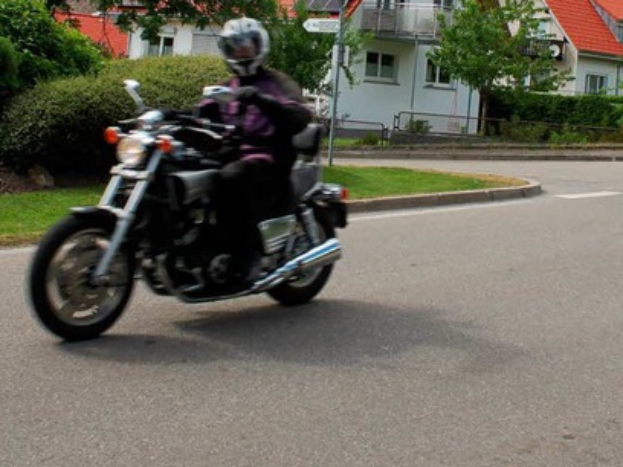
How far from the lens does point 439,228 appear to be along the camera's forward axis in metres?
11.5

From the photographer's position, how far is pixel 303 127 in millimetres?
6522

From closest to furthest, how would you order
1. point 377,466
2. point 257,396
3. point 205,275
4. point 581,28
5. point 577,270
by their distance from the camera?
1. point 377,466
2. point 257,396
3. point 205,275
4. point 577,270
5. point 581,28

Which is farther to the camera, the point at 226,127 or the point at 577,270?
the point at 577,270

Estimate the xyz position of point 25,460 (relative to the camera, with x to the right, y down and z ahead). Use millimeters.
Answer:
(-1055, 835, 4341)

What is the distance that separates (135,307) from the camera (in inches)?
276

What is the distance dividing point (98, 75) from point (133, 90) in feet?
26.5

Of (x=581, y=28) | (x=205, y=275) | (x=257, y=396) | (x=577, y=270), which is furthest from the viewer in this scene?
(x=581, y=28)

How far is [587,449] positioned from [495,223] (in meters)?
7.41

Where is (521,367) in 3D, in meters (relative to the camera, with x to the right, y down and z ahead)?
(1.09, 0.70, 6.00)

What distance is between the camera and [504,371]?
5.90 meters

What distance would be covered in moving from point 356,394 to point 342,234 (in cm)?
531

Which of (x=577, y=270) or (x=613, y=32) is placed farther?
(x=613, y=32)

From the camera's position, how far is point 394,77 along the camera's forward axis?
1798 inches

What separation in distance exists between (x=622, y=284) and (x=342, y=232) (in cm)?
302

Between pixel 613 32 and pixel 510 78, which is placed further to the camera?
pixel 613 32

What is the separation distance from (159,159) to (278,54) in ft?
87.9

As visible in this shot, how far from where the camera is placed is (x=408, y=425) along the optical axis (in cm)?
494

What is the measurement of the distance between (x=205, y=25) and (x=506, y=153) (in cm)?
818

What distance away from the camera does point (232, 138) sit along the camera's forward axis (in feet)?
21.4

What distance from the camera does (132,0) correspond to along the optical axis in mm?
29050

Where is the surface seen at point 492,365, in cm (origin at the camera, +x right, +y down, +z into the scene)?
(94, 69, 601)

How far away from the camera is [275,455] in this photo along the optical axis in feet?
14.7
